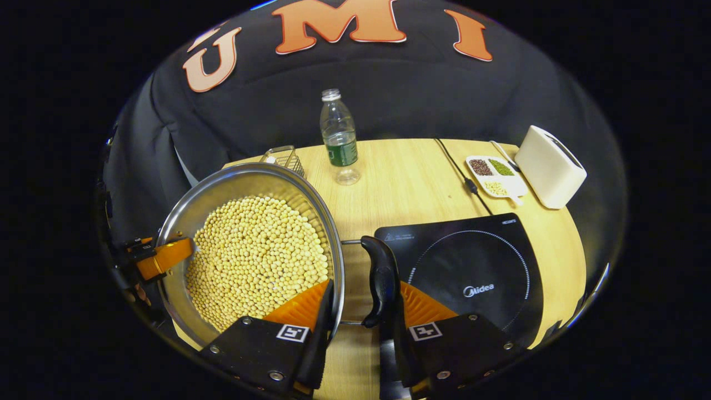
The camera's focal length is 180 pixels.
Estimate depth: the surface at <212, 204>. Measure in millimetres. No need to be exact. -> 196
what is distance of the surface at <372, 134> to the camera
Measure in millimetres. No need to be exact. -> 539
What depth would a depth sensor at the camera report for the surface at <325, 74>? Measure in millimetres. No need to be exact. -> 343
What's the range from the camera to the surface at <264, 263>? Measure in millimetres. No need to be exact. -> 172
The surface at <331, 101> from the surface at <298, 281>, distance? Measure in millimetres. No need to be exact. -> 281
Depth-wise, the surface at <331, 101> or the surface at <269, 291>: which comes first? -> surface at <269, 291>
